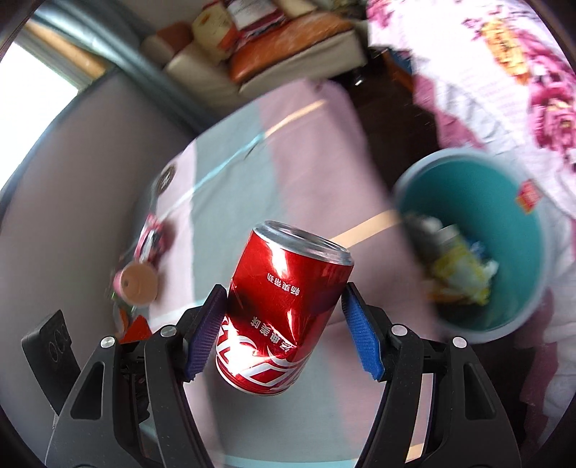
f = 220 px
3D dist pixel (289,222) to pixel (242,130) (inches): 8.8
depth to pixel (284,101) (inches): 13.0
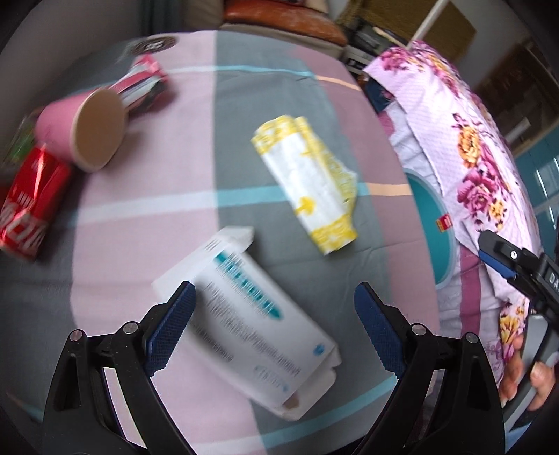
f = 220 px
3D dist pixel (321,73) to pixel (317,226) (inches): 11.4
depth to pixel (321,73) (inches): 11.3
